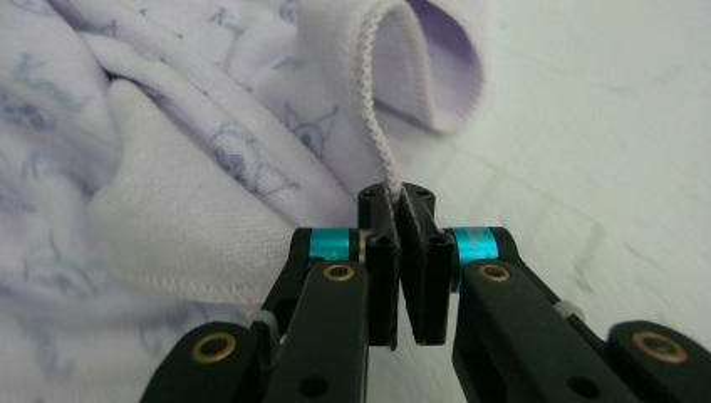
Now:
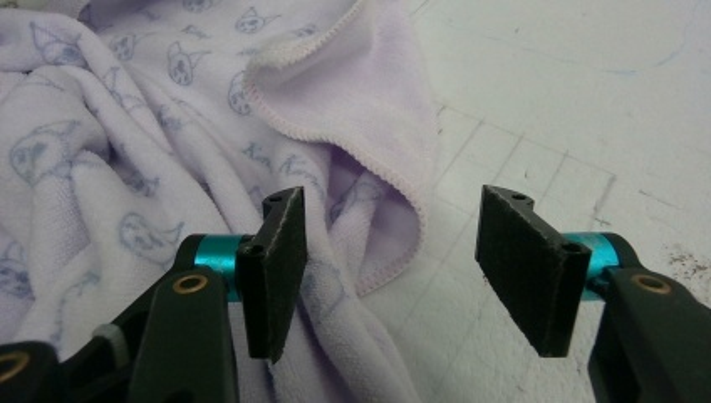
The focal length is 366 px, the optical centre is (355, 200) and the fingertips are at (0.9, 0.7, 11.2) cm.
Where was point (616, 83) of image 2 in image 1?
[610, 102]
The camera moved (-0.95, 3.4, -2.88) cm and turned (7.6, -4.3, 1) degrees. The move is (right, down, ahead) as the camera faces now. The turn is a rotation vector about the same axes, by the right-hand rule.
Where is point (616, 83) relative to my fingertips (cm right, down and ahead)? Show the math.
In image 1: (610, 102)
Lens distortion: small
Without the rotation = (610, 102) rotated by (-7.6, 4.3, -1) degrees = (644, 144)
Disparity in y = 144 - 83 = 61 px
Pixels from centre = 144 - 200 = -56 px
Depth = (focal length * move down - pixels from centre * move ahead) / disparity = (366 * 3.4 - (-56) * (-2.88)) / 61 = (1244.4 - 161.28) / 61 = 1083.12 / 61 = 17.8 cm
Right of the camera ≈ 12.9 cm
Down from the camera ≈ -5.8 cm
From the fingertips = (right, down, depth) - fingertips = (12.9, -5.8, 17.8) - (0.9, 0.7, 11.2) = (12.0, -6.5, 6.6) cm
If I closed now, would that point be between the fingertips? no
